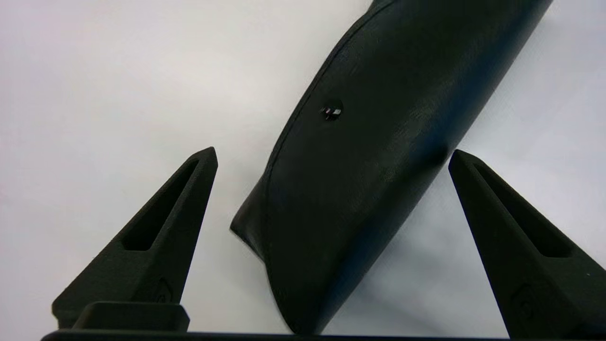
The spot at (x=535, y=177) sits 15.8 cm from the camera.
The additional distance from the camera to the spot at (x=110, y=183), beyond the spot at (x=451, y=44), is 12.0 cm.
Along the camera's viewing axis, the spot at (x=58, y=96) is 26.3 cm out.
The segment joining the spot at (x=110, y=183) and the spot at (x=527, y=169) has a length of 27.5 cm.
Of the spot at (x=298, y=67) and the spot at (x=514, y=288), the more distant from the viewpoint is the spot at (x=298, y=67).
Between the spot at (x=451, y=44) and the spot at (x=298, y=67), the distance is 11.4 cm.
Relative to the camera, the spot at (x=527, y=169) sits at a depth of 16.0 cm.
